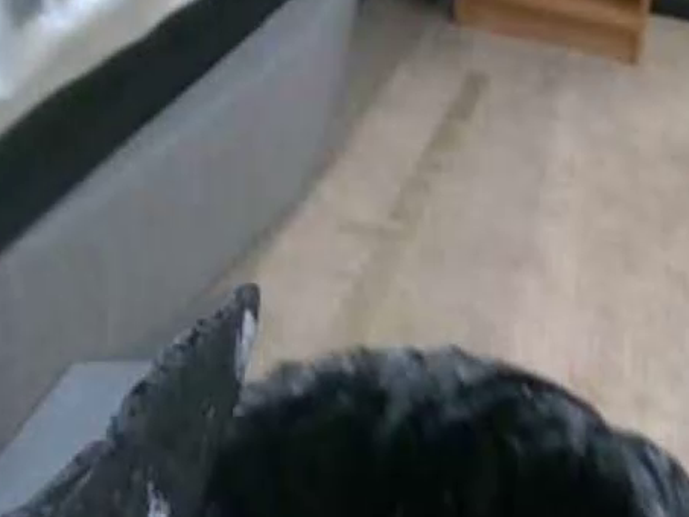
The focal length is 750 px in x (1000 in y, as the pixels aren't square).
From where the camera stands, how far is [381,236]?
965mm

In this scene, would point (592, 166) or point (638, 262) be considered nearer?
point (638, 262)

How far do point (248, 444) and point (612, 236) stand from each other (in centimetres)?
75.5

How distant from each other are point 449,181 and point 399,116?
187 millimetres

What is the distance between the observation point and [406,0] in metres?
1.640

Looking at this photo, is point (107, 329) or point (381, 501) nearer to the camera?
point (381, 501)

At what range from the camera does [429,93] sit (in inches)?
50.87

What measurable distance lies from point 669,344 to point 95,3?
2.090 feet

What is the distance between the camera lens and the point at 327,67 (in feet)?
3.459

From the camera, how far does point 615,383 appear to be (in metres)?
0.763

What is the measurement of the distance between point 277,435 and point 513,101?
1.030 meters

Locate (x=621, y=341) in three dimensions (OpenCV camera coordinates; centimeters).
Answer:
(32.0, 7.1, 81.5)

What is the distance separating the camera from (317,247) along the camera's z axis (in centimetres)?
94.5

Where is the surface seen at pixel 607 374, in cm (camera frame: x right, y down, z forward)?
(28.8, 9.5, 77.2)

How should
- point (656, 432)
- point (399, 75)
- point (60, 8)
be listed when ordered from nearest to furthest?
point (60, 8) < point (656, 432) < point (399, 75)

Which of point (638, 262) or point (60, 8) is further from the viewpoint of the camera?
point (638, 262)

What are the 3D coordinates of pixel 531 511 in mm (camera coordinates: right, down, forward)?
(88, 90, 337)

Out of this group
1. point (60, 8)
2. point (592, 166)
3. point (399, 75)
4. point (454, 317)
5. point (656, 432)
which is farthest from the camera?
point (399, 75)

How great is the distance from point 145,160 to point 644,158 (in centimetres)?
79.4

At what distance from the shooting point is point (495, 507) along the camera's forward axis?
0.346 m

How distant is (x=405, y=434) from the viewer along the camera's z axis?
35.1 centimetres

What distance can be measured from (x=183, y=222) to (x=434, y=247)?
1.045 feet

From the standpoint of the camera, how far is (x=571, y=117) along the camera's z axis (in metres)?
1.243
